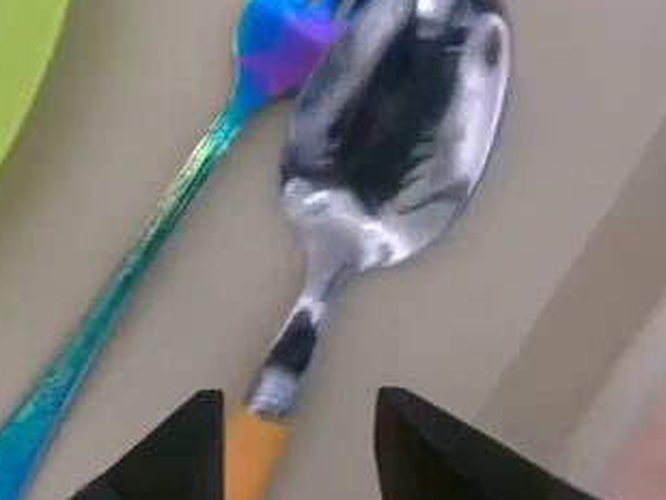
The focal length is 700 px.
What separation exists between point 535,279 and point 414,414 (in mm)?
81

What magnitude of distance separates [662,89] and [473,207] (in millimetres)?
48

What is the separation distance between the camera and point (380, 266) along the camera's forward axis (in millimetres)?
162

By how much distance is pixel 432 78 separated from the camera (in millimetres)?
151

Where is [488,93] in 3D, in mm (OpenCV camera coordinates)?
(31, -32, 153)

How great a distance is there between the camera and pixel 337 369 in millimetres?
163

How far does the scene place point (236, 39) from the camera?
0.510 ft

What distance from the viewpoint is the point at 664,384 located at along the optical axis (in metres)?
0.169

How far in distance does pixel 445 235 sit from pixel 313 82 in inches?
1.77

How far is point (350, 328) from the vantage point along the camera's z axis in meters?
0.163

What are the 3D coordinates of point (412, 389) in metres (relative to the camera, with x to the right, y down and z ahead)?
(0.018, 0.032, 0.166)

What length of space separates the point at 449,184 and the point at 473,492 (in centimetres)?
9.3

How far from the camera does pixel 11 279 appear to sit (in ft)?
0.507

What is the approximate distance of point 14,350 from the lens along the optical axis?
0.155 m

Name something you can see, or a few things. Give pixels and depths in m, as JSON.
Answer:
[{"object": "blue-handled fork", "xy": [141, 248], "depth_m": 0.156}, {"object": "orange-handled spoon", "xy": [386, 100], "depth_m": 0.152}]
